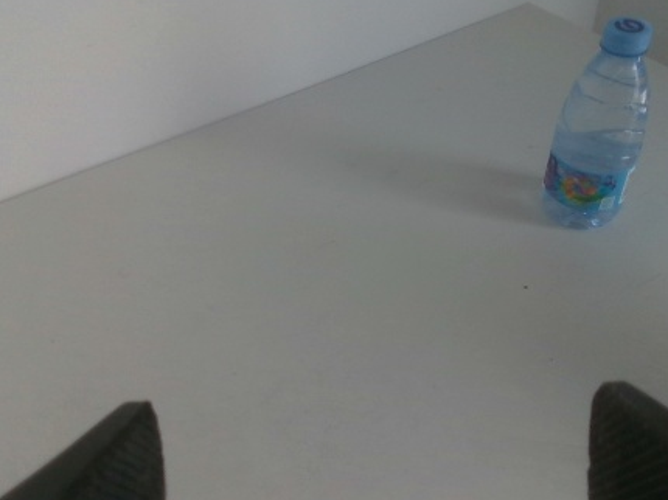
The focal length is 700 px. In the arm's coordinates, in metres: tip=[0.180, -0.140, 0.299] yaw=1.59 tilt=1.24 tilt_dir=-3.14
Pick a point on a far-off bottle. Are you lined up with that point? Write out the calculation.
Far-off bottle: pixel (594, 131)
Where the gripper would land, going straight down: below the image
Offset right in the image: about 0.172 m
Offset up in the image: about 0.376 m
Image right, in the arm's axes = (cos(yaw), sin(yaw)) = (cos(1.59), sin(1.59)) = (-0.019, 1.000)
Image up, in the arm's axes = (-sin(yaw), cos(yaw)) = (-1.000, -0.019)
Move = offset right * image right + offset up * image up = 0.172 * (-0.019, 1.000) + 0.376 * (-1.000, -0.019) = (-0.379, 0.165) m
Goal = tip + move = (0.180, -0.140) + (-0.379, 0.165) = (-0.199, 0.025) m
Length of the move = sqrt((-0.379)^2 + 0.165^2) = 0.413 m
Lined up (within 0.02 m)? 0.413 >= 0.02, so no
